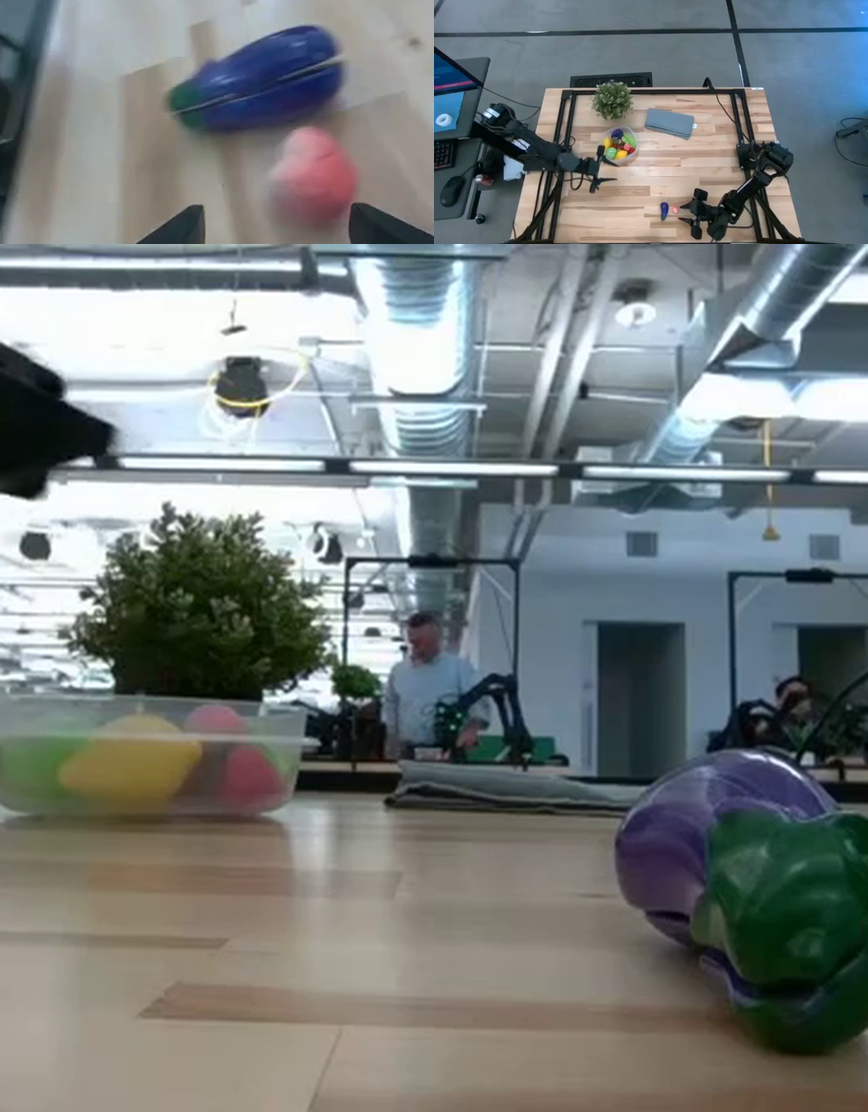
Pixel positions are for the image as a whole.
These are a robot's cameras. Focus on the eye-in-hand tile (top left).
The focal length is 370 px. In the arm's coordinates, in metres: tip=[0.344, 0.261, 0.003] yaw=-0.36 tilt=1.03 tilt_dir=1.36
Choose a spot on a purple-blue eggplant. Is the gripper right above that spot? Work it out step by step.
Purple-blue eggplant: at (259, 76)
Where the gripper would land: (288, 243)
Offset right in the picture ≈ -0.003 m
Offset up in the picture ≈ 0.057 m
Picture right, in the arm's axes = (cos(yaw), sin(yaw)) = (cos(-0.36), sin(-0.36)) = (0.936, -0.352)
Picture up, in the arm's axes = (-sin(yaw), cos(yaw)) = (0.352, 0.936)
Move = offset right × picture right + offset up × picture up = -0.003 × (0.936, -0.352) + 0.057 × (0.352, 0.936) = (0.017, 0.054) m
New position = tip + move = (0.344, 0.261) + (0.017, 0.054) = (0.361, 0.315) m
Length of the move = √(0.017² + 0.054²) = 0.057 m
Lined up (within 0.02 m)? 0.057 ≥ 0.02, so no
